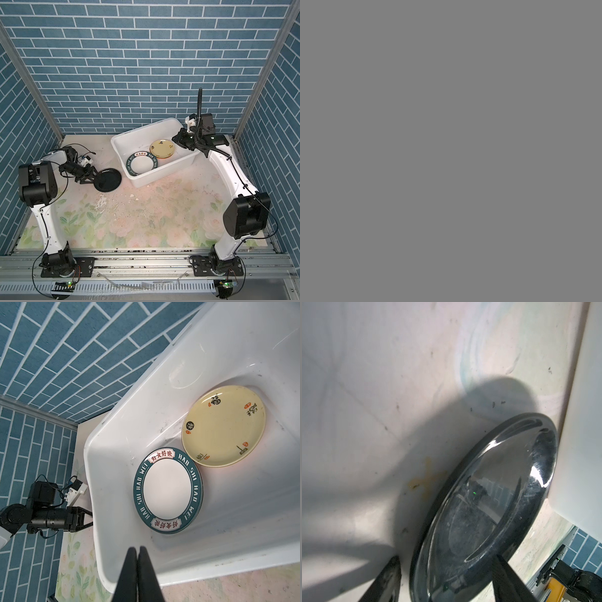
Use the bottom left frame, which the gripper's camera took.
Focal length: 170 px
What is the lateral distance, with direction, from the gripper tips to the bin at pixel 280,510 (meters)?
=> It comes to 0.224 meters to the right.
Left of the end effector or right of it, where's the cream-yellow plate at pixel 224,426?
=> right
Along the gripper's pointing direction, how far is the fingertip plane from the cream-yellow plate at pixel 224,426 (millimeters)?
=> 251 millimeters.
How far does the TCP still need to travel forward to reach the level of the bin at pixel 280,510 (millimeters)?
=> Something like 133 millimeters.
